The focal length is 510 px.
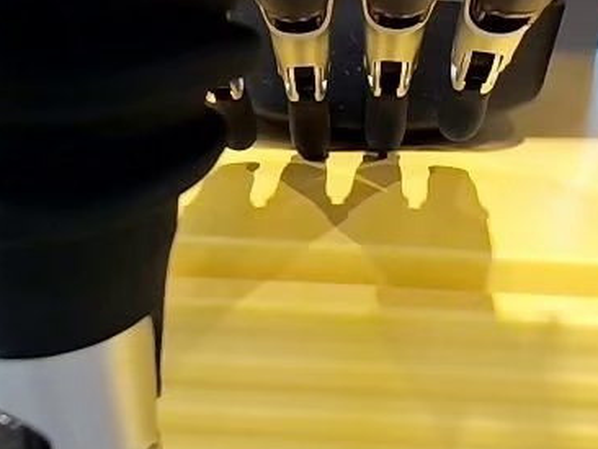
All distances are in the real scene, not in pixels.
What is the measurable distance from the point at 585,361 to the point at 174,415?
0.077 m

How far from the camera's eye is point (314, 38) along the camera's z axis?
0.124 metres

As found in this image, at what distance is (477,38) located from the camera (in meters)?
0.125

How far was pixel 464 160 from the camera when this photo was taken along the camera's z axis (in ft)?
0.593

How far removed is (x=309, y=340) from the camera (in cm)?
9.6

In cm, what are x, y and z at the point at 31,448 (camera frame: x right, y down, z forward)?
(-3.2, 2.7, 6.6)

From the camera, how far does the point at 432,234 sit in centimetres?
12.2

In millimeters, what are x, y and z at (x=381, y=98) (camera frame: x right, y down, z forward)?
(26, -39, 158)

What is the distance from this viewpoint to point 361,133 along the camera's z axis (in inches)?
7.46

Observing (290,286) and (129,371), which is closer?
(129,371)

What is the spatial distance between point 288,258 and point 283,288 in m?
0.012

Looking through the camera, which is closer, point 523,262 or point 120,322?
point 120,322

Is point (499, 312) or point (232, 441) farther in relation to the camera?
point (232, 441)

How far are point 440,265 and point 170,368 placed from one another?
58 mm

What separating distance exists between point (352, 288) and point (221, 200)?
0.059 metres

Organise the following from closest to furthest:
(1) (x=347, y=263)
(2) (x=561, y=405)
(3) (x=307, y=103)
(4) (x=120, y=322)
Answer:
1. (4) (x=120, y=322)
2. (2) (x=561, y=405)
3. (1) (x=347, y=263)
4. (3) (x=307, y=103)

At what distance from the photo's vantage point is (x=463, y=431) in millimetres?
91

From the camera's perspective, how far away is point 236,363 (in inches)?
3.95

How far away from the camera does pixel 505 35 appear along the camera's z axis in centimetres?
11.8

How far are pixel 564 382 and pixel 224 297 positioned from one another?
0.212 ft

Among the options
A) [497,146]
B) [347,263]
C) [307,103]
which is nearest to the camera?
[347,263]

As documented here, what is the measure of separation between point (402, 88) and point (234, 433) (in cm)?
10.6

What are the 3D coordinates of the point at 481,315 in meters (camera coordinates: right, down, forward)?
(0.030, 0.015, 0.083)
